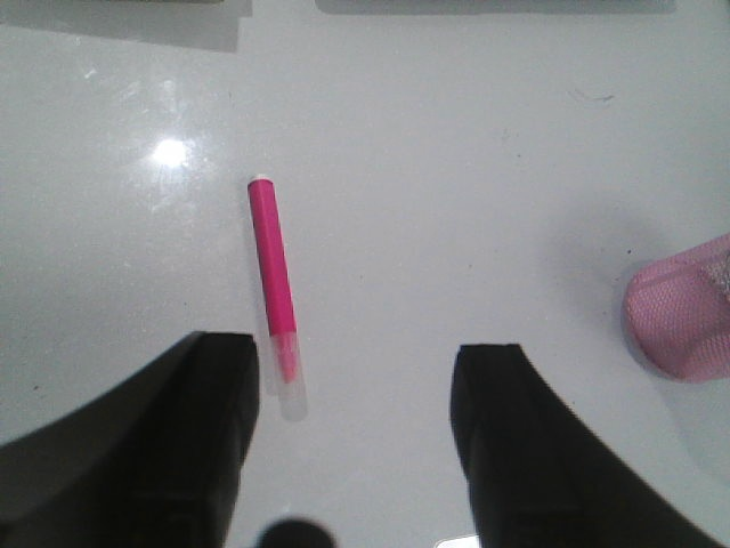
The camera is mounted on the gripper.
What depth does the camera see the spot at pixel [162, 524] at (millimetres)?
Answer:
75
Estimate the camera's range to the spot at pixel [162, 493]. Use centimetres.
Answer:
7.6
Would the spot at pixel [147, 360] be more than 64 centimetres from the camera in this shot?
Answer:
no
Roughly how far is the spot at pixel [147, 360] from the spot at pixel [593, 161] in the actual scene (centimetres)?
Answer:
32.2
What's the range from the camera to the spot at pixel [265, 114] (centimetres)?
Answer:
36.5
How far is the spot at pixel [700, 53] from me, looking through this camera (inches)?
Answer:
17.9
